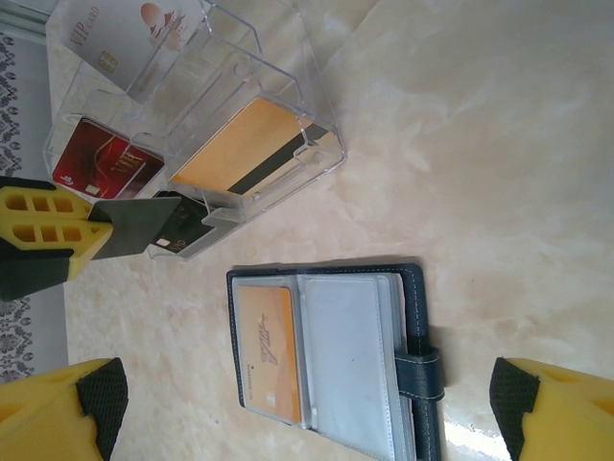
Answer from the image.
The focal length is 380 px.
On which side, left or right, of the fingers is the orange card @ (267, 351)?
left

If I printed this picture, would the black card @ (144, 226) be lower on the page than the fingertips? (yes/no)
No.

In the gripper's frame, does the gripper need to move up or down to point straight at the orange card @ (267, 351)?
down

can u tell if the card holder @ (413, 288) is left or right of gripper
right

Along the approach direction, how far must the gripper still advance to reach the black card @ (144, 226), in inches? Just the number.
7

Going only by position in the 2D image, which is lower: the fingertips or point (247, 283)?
The fingertips.

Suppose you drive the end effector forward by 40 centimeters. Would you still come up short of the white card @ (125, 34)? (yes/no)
No.

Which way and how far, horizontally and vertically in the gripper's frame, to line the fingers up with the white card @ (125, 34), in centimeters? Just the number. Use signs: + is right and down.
(-10, -8)

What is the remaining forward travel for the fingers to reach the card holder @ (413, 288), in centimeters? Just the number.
8

